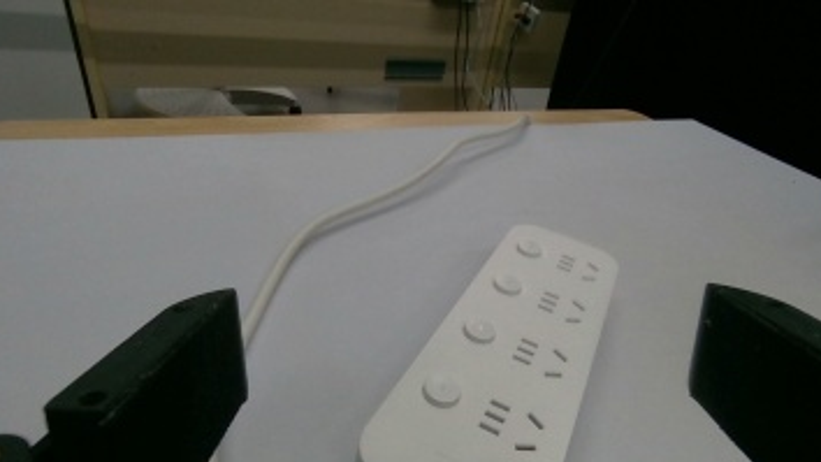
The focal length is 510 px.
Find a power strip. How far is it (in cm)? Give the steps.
Position in the image: (467, 432)
Edge pixels: (402, 376), (568, 435)
Apparent size = sqrt((568 - 402)^2 + (435 - 376)^2) = 176 px
Physical size: about 6.6 cm
Depth = focal length * physical size / apparent size = 510 * 6.6 / 176 = 19.1 cm
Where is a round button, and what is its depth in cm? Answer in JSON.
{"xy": [441, 388], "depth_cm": 19.3}
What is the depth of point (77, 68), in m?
1.175
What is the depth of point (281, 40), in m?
1.340
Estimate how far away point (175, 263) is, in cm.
28.3
